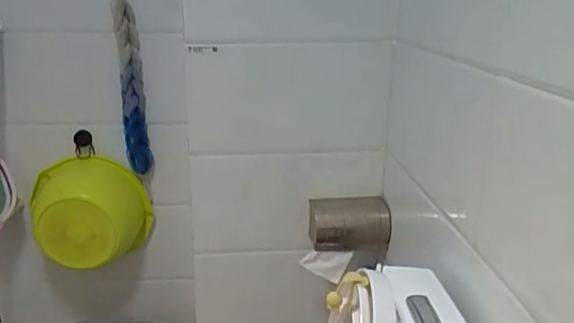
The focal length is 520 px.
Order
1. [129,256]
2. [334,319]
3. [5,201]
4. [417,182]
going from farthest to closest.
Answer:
1. [129,256]
2. [5,201]
3. [417,182]
4. [334,319]

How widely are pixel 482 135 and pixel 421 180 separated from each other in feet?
0.908

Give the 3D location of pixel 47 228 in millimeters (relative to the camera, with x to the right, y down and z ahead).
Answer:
(-778, 216, 1673)

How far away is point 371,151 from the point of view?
1.432 meters

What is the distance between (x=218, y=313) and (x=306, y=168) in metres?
0.719

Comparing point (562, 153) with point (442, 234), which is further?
point (442, 234)

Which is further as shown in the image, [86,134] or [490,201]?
[86,134]

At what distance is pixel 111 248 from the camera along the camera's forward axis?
5.384ft

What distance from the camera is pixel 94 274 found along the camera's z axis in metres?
1.930

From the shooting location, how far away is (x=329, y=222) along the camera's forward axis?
1.431 metres

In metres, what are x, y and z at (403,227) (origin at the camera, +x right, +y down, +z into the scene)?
(0.313, 0.177, 1.414)

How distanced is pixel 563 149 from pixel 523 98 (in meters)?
0.159

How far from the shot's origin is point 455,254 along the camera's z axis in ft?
4.354

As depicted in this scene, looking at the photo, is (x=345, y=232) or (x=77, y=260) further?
(x=77, y=260)

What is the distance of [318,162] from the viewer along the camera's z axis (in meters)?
1.443

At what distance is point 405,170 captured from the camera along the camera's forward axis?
4.661ft

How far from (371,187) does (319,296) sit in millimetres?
380

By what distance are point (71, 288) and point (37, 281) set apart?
132 mm

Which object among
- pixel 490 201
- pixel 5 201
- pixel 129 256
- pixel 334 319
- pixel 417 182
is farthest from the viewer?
pixel 129 256

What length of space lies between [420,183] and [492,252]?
0.819 ft

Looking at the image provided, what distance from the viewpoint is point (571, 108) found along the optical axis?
98.0 centimetres

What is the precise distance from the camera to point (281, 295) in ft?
5.677

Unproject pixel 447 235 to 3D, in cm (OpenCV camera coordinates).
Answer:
(41.0, 18.9, 134.4)
